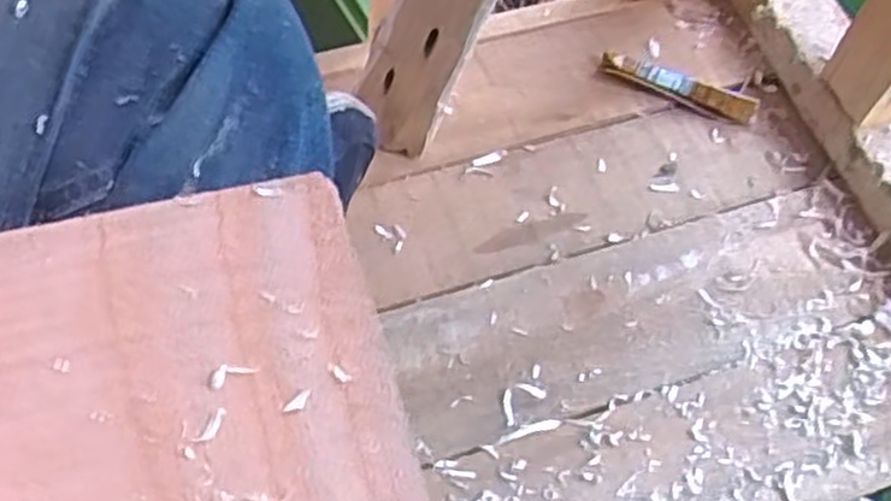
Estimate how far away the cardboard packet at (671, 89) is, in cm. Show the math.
Edges: (600, 62), (756, 114)
Real span ≈ 10.7 cm
Span in the image = √((756 − 600)² + (114 − 62)²) = 164 px
Focal length ≈ 920 px
Distance = focal length × real span ÷ span in the image = 920 × 10.7 ÷ 164 = 60.0 cm
